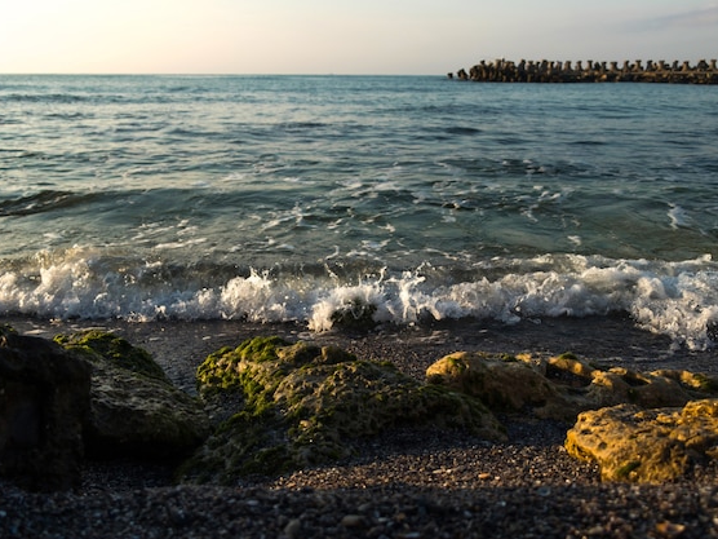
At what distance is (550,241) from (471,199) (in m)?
2.93

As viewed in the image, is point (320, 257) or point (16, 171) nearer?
point (320, 257)

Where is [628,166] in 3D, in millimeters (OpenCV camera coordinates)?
(6654, -2554, 16326)

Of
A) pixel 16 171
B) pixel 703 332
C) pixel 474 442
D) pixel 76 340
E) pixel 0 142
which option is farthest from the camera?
pixel 0 142

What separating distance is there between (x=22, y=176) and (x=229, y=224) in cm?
710

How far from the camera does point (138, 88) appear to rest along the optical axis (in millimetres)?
61989

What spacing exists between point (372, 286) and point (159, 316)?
254 cm

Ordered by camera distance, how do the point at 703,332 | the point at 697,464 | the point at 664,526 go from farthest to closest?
the point at 703,332 > the point at 697,464 > the point at 664,526

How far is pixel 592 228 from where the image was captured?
36.0ft

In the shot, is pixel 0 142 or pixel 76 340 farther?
pixel 0 142

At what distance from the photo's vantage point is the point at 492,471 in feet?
12.6

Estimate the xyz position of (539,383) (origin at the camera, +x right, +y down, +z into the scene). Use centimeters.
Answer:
(136, 86, 496)

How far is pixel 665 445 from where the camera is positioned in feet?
12.2

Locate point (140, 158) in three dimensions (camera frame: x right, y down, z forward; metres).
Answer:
(-5.98, -3.03, 17.81)

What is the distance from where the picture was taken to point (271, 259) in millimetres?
9185

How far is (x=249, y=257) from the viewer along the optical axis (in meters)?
9.25

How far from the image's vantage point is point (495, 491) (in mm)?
3245

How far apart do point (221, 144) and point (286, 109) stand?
15.2 meters

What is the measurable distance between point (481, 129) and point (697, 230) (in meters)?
14.2

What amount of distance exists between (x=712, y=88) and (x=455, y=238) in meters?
52.3

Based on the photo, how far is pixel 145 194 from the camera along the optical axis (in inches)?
521

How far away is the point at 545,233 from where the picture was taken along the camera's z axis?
422 inches

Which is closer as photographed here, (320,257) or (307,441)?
(307,441)
